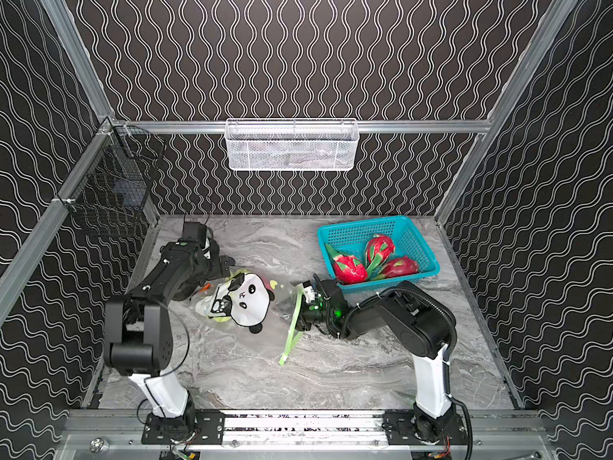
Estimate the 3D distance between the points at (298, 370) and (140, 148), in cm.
89.1
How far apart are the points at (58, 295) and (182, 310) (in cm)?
33.3
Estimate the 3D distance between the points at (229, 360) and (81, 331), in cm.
41.5
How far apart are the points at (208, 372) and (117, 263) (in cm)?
49.0
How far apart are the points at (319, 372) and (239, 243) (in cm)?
54.6
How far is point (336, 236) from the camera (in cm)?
109.1
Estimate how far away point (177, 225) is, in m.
1.211
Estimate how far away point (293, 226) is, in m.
1.205
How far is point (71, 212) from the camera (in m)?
0.732
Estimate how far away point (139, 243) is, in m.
1.192
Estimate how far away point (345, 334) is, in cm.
76.5
